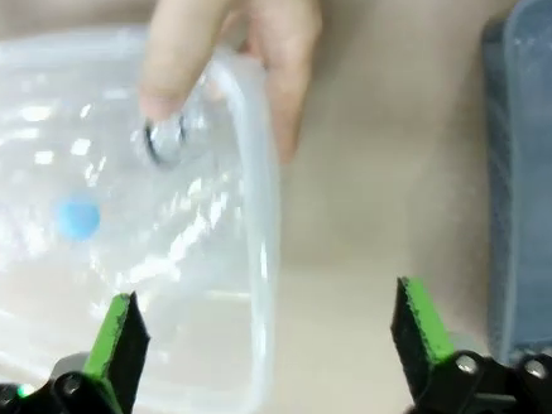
Operator: closest to cam between pixel (322, 412) and pixel (379, 110)?
Robot: pixel (379, 110)
Operator: closest to cam between pixel (316, 332) and pixel (537, 81)?
Robot: pixel (537, 81)
Operator: closest to cam between pixel (422, 202) and pixel (311, 390)?
Robot: pixel (422, 202)
Operator: Determine the distance from pixel (322, 412) to pixel (316, 332). (in cm) Number only.
Robot: 10.8
Operator: i need the depth for pixel (324, 47)
(in cm) Number only.
Robot: 31.7
